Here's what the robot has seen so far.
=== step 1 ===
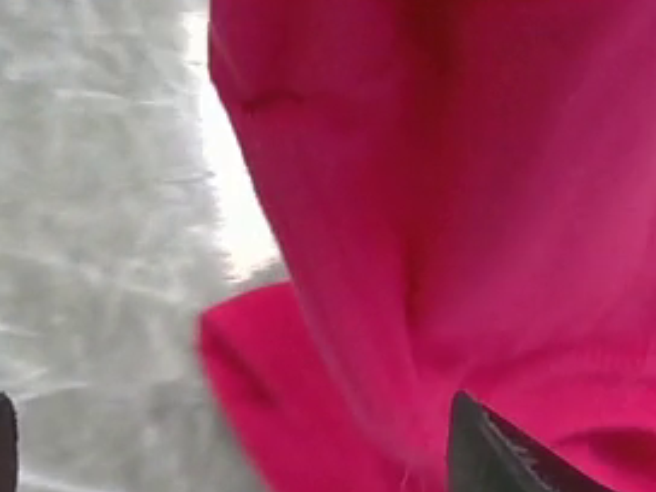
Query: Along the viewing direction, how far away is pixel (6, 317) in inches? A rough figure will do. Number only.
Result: 14
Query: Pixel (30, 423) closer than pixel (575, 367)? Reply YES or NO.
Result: NO
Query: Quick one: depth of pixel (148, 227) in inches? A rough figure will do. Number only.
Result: 14
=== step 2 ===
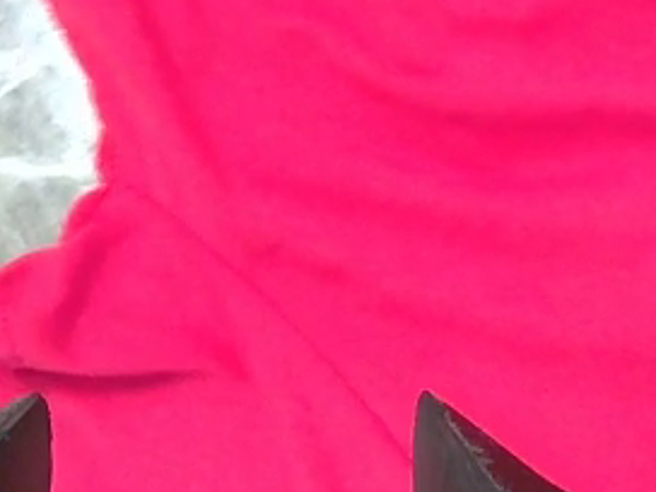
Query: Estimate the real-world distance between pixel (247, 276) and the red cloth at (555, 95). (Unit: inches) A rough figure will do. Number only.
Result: 4
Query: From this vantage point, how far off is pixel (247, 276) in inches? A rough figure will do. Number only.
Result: 11
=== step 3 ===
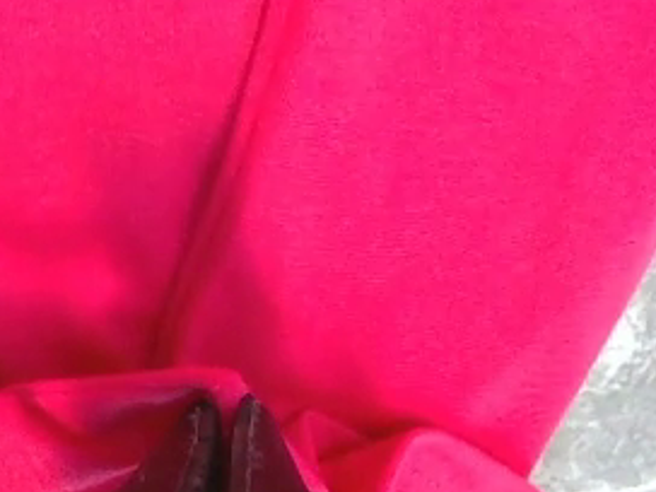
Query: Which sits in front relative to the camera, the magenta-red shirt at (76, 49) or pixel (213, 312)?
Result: magenta-red shirt at (76, 49)
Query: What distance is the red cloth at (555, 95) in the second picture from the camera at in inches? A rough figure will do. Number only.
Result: 11
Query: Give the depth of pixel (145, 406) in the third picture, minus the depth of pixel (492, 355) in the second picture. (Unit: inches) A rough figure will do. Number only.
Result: -5
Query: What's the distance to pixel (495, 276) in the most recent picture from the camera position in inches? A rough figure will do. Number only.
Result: 7
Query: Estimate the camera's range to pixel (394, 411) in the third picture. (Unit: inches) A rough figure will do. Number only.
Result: 8
